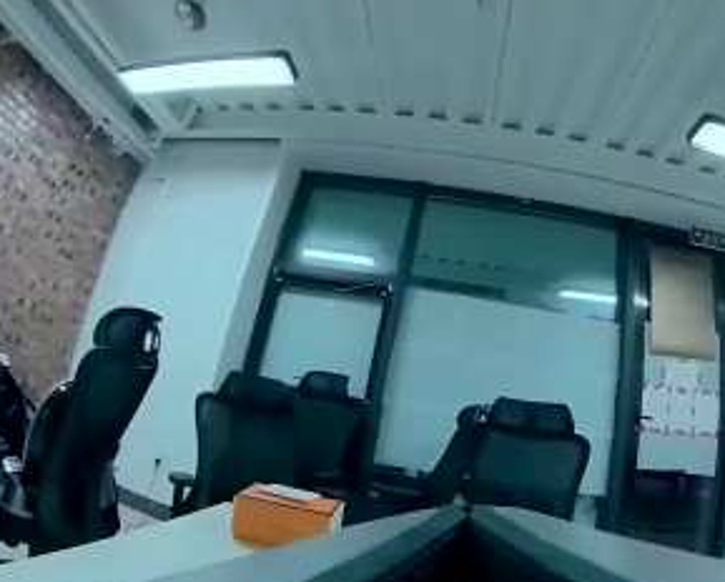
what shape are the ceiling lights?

long rectangles

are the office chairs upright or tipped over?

the chairs are all standing upright.

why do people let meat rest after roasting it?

resting helps the meat hold onto its juices when you cut it.

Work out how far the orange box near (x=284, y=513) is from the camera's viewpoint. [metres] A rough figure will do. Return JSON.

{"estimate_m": 0.5}

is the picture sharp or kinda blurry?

it's kinda soft and blurry, with not much fine detail.

